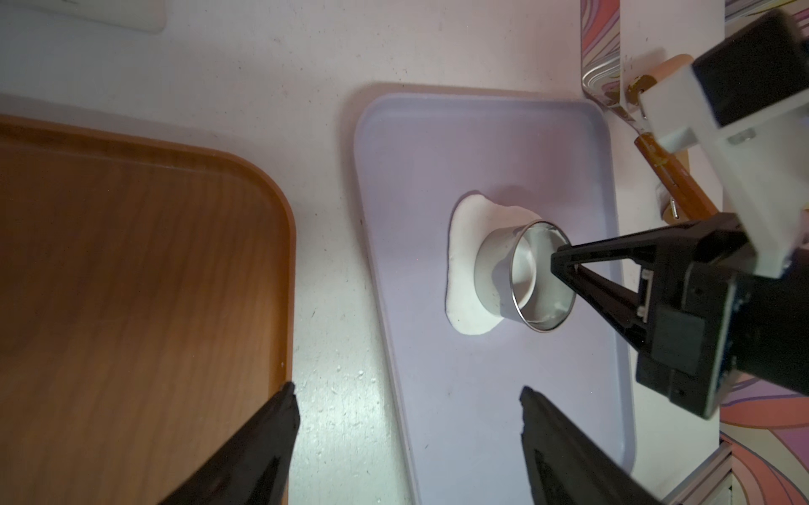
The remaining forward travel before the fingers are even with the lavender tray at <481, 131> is 170 mm.
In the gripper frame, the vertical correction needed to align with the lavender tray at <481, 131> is 65 mm up.
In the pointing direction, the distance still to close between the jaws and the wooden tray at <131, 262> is 46 mm.
